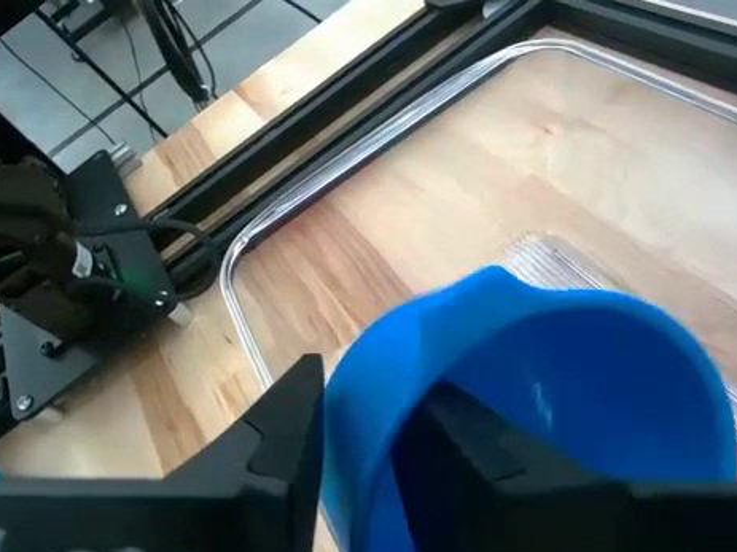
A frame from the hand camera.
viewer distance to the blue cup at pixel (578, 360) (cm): 12
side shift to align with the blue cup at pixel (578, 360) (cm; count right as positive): 5
